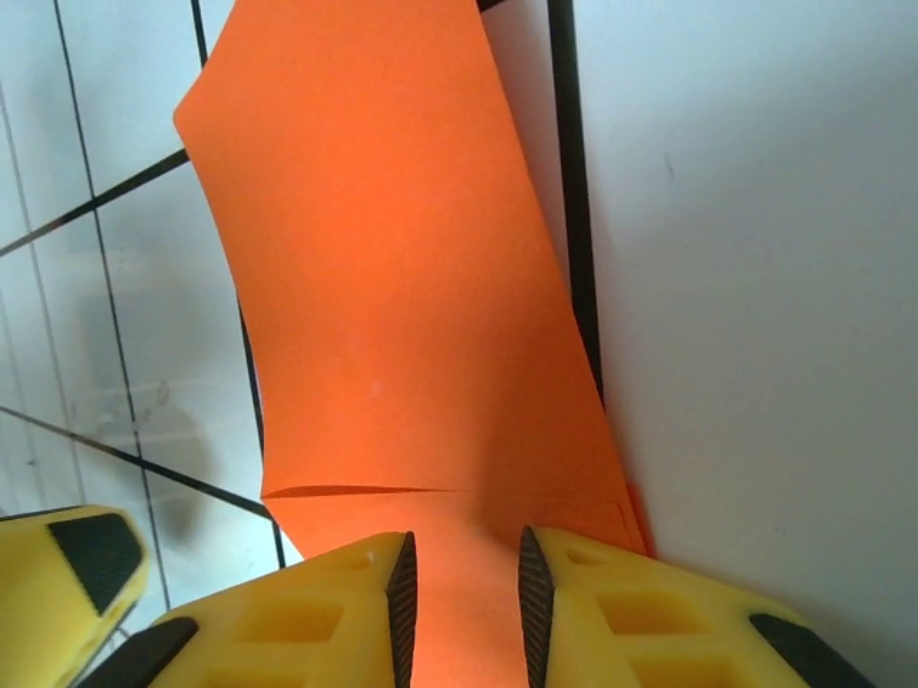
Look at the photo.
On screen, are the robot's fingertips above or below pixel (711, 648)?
above
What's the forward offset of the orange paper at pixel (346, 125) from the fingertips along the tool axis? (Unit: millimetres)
42
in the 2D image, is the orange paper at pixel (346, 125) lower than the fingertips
no
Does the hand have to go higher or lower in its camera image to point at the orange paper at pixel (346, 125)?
up
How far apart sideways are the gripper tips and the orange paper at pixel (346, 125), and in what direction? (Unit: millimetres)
23 to the left
